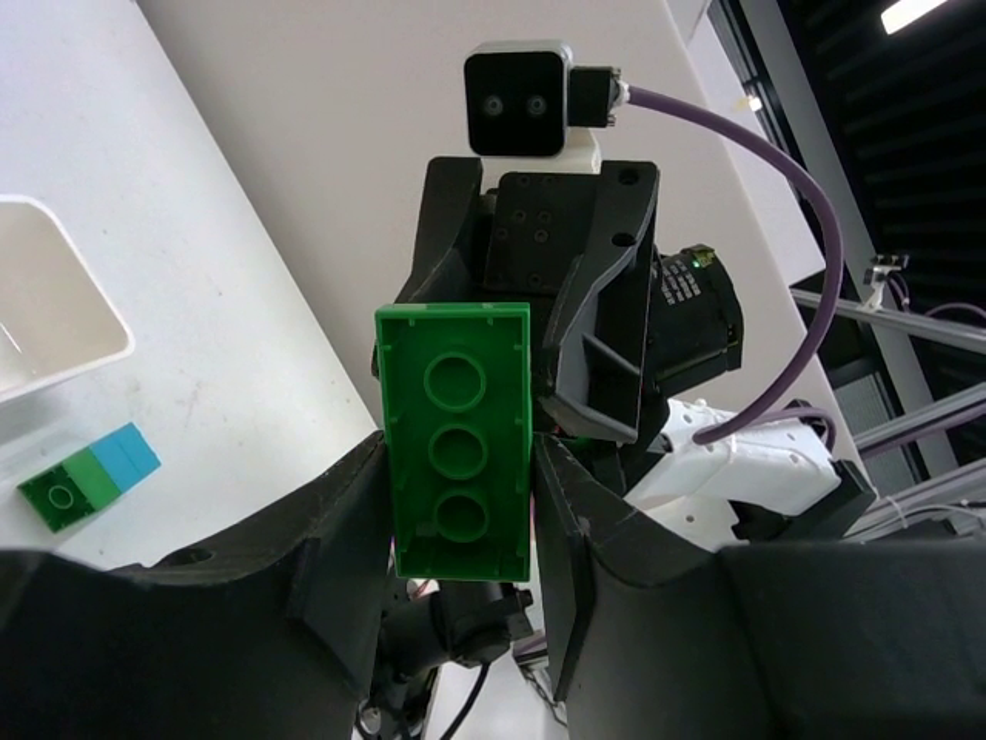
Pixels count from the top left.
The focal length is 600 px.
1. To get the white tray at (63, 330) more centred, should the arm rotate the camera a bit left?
yes
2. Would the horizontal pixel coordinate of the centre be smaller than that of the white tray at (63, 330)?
no
